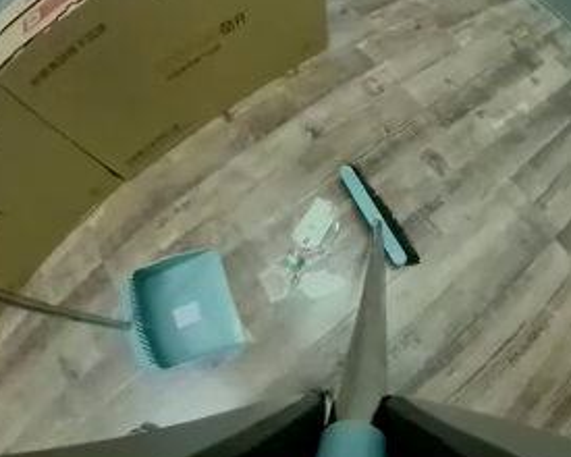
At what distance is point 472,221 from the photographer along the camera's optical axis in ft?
2.17

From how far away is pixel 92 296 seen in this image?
77.7cm

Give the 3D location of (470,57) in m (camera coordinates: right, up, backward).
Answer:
(0.550, 0.553, -0.803)

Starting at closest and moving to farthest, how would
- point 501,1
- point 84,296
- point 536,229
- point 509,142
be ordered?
1. point 536,229
2. point 509,142
3. point 84,296
4. point 501,1

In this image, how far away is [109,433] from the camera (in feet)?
2.20

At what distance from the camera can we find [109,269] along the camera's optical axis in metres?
0.79

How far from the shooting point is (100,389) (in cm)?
70.6

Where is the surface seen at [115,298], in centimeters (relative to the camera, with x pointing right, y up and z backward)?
(-43.5, -16.8, -76.4)

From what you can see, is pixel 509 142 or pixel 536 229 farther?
pixel 509 142

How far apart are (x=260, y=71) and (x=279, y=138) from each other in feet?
0.64

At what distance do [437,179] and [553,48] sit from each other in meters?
0.77

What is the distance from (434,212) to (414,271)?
6.06 inches

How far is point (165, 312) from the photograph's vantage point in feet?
2.34

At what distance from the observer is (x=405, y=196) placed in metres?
0.71

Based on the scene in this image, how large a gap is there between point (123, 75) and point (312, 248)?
0.54 meters

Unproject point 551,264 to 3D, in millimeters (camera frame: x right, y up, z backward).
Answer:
(649, -85, -593)

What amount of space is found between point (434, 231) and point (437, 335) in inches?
9.54

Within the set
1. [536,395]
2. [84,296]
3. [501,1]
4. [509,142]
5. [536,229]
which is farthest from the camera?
[501,1]

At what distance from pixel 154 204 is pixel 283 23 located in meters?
0.55

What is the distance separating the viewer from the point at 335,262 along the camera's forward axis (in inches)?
27.32

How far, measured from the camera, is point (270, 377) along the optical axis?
648 mm

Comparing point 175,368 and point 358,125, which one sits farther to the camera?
point 358,125

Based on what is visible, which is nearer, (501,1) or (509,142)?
(509,142)
